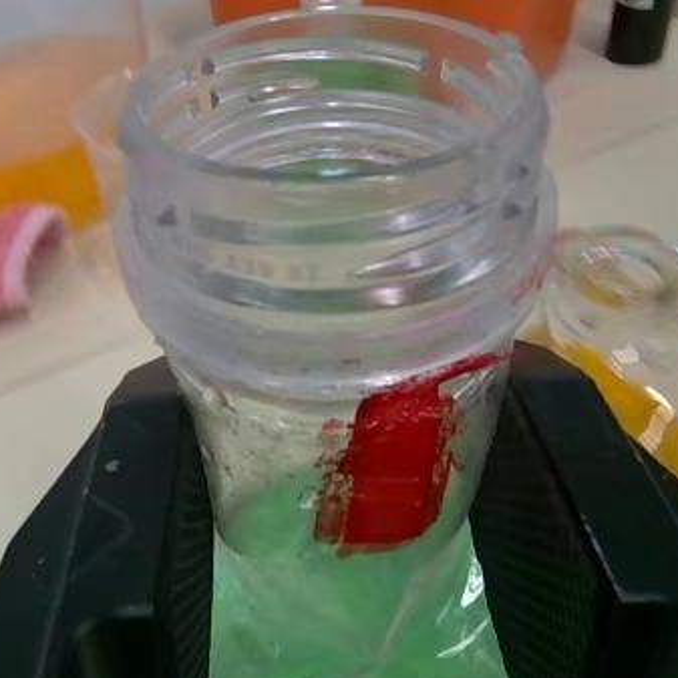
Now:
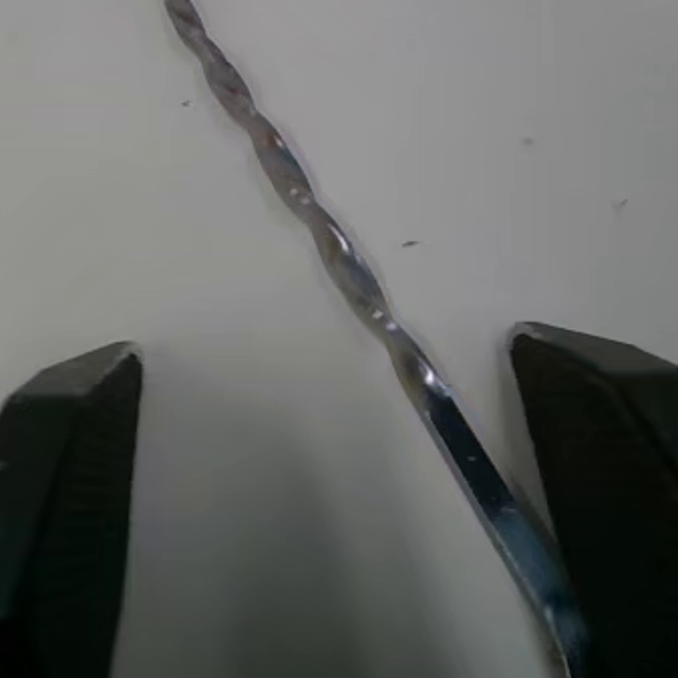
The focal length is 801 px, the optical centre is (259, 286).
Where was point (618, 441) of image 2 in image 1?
on the gripper
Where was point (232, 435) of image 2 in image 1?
out of view
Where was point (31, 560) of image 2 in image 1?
on the gripper
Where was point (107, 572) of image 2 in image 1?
on the gripper
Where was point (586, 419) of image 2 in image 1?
on the gripper
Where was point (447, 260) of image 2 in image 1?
out of view
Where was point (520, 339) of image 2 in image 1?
out of view
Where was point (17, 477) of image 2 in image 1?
on the gripper
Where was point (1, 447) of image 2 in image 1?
on the gripper
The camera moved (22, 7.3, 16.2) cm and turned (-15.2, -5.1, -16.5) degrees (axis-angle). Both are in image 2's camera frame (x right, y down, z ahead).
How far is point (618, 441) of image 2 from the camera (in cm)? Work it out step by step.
In image 1: it moves with the camera, so can't triangulate
Estimated depth ≈ 7.1 cm
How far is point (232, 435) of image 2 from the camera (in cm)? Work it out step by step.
In image 1: out of view, so can't triangulate
Estimated depth ≈ 9.7 cm
